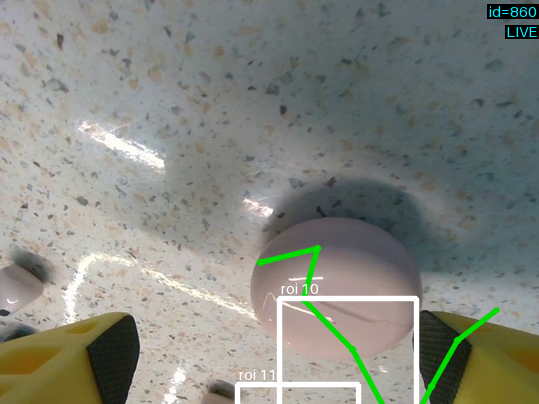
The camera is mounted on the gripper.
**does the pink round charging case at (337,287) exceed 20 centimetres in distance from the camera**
No

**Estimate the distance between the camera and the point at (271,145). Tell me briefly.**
9.0 centimetres or so.

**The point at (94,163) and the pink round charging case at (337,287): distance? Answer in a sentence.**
My estimate is 8.1 centimetres.

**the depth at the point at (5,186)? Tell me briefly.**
10.9 centimetres or so.

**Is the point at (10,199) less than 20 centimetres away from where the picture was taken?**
Yes

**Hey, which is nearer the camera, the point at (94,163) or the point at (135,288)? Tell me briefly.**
Should be the point at (94,163).

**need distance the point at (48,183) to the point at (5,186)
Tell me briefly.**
Straight line: 1.7 centimetres.

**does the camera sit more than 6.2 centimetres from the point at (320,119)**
Yes

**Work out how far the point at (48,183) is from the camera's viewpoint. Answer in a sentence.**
The point at (48,183) sits about 10.6 centimetres away.

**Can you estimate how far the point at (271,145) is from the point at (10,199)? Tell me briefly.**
About 9.3 centimetres, straight-line.

